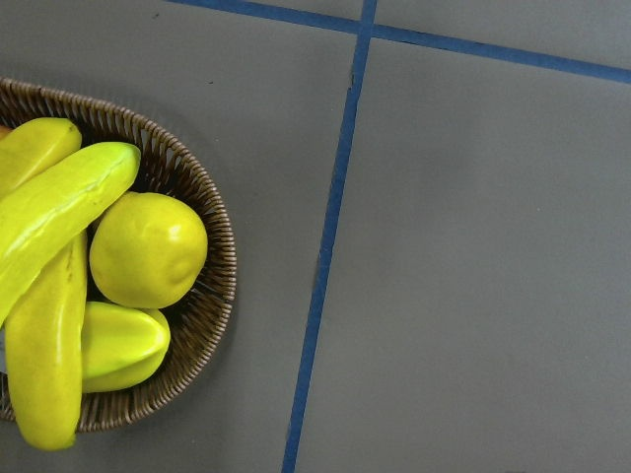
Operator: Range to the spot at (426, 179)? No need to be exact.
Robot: Around 35 centimeters.
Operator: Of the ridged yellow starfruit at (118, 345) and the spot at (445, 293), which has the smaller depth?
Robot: The ridged yellow starfruit at (118, 345).
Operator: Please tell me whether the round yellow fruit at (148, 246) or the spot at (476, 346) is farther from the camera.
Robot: The spot at (476, 346).
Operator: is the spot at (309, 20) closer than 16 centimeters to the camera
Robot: No.
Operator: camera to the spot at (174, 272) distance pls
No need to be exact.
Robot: Around 29 centimeters.
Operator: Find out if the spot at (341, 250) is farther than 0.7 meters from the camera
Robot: No.
